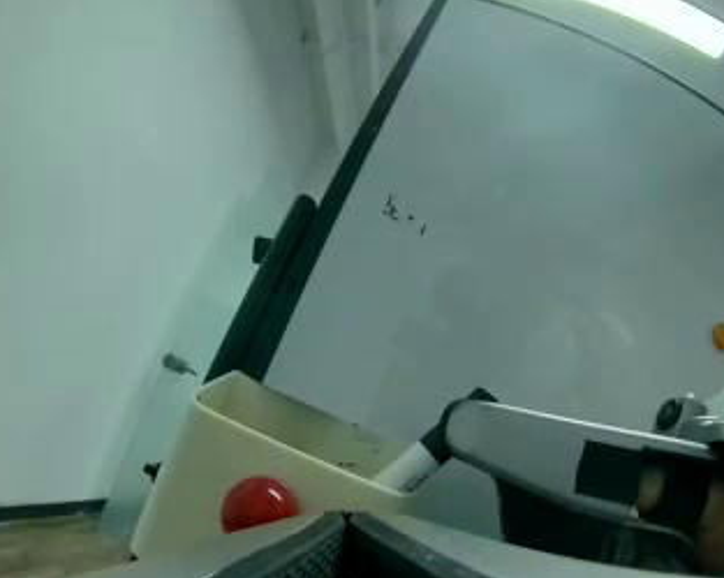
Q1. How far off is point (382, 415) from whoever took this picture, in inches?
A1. 9.7 in.

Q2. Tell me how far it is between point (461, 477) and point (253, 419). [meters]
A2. 0.155 m.

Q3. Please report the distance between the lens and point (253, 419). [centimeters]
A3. 19.1 cm.

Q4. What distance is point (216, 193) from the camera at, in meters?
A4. 2.075 m.

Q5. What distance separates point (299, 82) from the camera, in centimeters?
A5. 257.8 cm.

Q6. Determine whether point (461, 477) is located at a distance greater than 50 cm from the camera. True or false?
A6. False.

